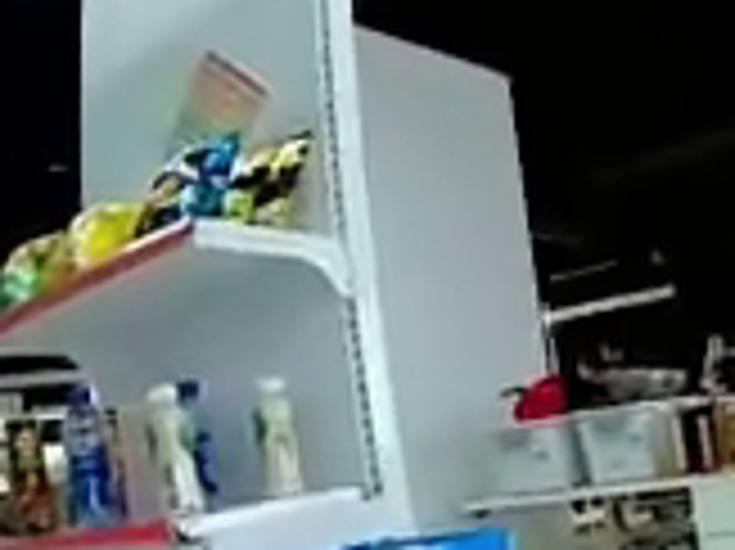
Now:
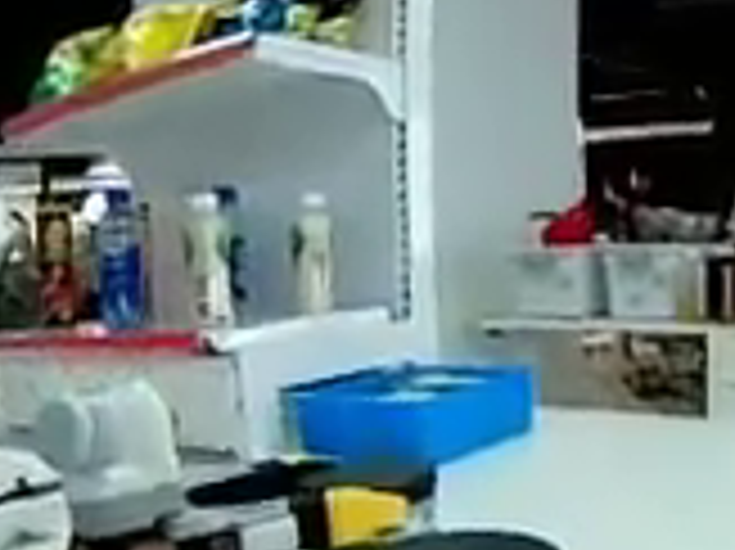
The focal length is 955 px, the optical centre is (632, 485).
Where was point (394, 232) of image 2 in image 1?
[355, 409]
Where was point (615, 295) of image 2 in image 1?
[594, 461]
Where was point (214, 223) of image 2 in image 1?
[175, 414]
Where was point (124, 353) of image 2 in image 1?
[98, 548]
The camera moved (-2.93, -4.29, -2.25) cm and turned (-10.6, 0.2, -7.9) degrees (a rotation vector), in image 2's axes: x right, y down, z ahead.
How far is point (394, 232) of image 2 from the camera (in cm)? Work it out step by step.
In image 1: (355, 409)
Lens distortion: too large to triangulate
Depth ≈ 133.4 cm
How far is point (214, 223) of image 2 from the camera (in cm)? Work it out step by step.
In image 1: (175, 414)
Lens distortion: too large to triangulate
Depth ≈ 114.5 cm
